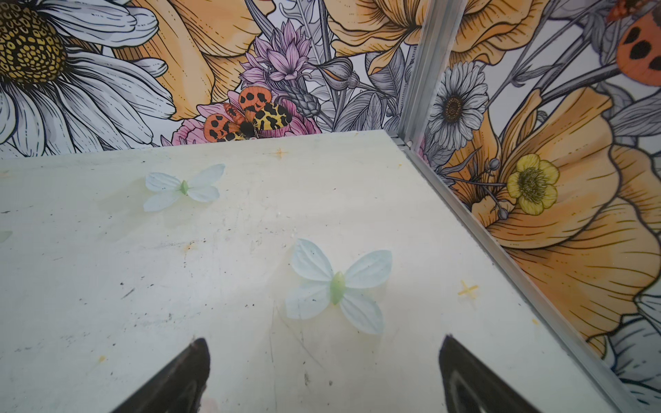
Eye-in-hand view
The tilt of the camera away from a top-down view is 48°.
